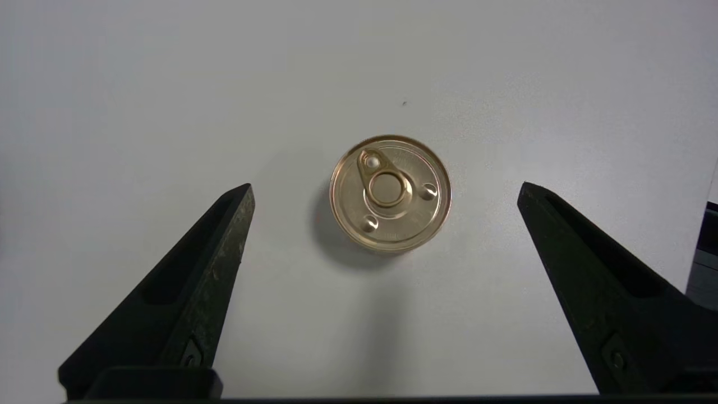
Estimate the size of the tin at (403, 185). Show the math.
True size ≈ 6.6 cm
Endpoints: (338, 223), (442, 164)
Size in the image = √((442 − 338)² + (223 − 164)²) = 120 px
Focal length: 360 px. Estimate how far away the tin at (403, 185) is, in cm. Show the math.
Depth = focal length × true size / size in the image = 360 × 6.6 / 120 = 19.8 cm
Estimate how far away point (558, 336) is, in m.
0.20
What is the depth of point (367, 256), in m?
0.23
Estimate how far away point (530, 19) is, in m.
0.25
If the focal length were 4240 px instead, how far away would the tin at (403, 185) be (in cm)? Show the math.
Depth = focal length × true size / size in the image = 4240 × 6.6 / 120 = 233.2 cm
